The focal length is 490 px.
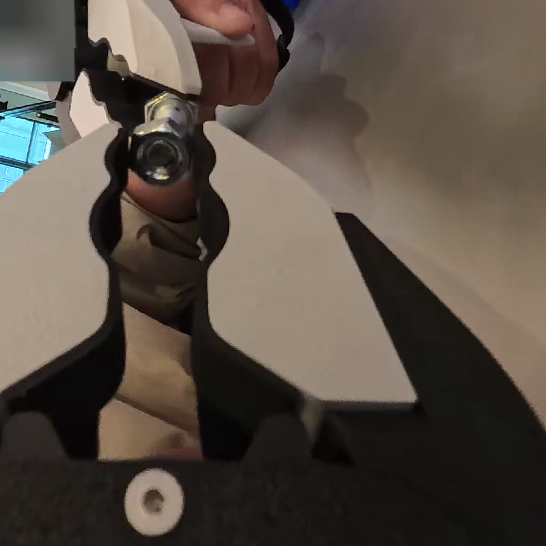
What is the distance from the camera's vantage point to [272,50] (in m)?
0.235

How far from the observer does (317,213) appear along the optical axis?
9.8cm

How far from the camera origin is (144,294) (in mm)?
506

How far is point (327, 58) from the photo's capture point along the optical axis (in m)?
0.270

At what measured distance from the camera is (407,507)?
60 millimetres

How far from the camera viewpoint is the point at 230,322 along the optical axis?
0.076m

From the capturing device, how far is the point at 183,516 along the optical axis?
5.5cm

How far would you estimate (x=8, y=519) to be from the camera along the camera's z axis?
50 millimetres

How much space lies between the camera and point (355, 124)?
235mm
